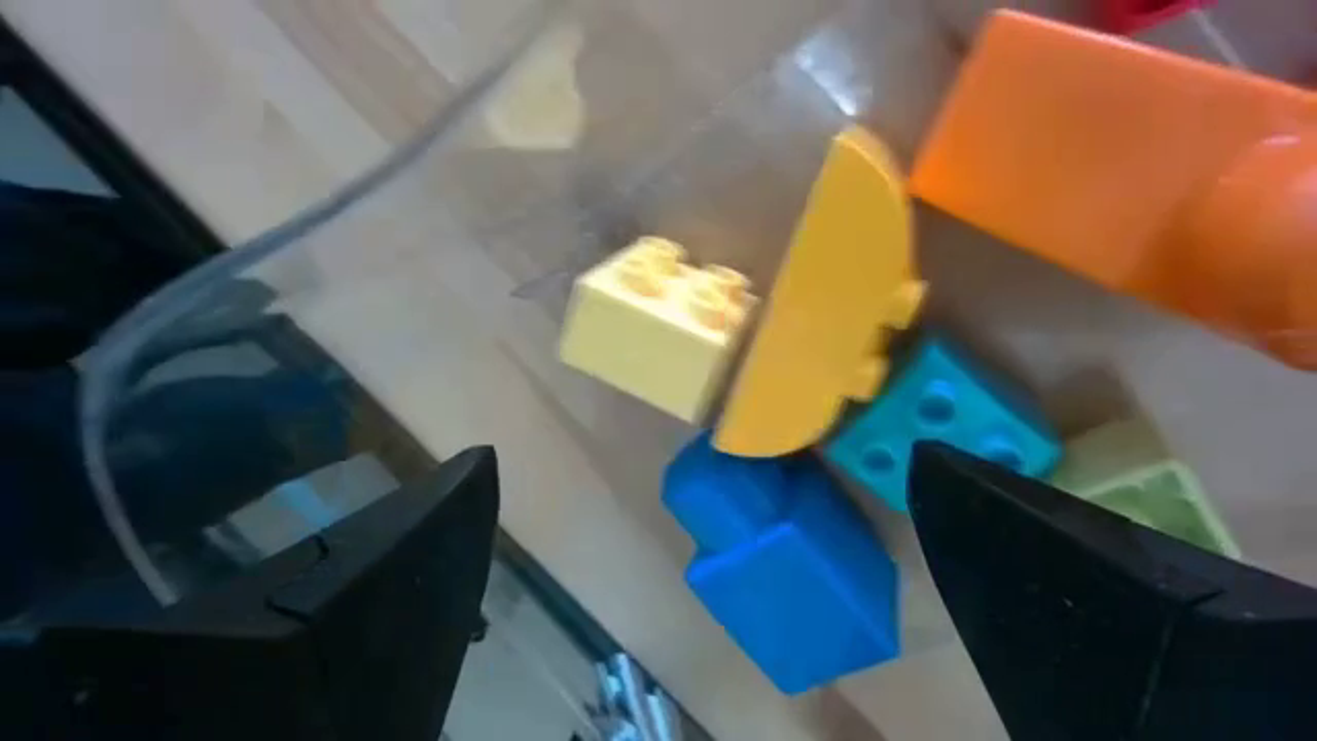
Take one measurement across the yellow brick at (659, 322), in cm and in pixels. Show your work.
True size ≈ 3.3 cm
Opposite edges: (577, 284), (732, 356)
Size in pixels = √((732 - 577)² + (356 - 284)²) = 171 px
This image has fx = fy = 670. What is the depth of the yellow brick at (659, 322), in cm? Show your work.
Depth = focal length × true size / size in pixels = 670 × 3.3 / 171 = 12.9 cm
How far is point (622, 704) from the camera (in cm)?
21.7
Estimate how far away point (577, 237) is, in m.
0.17
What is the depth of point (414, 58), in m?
0.16
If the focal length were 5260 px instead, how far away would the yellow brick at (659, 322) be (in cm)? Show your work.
Depth = focal length × true size / size in pixels = 5260 × 3.3 / 171 = 101.5 cm
